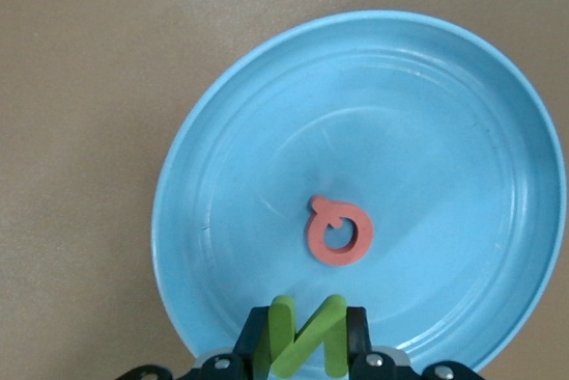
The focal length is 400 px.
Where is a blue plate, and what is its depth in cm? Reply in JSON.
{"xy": [392, 113], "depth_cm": 19.5}
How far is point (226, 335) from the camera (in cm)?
19.3
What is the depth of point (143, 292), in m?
0.196
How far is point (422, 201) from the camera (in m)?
0.210
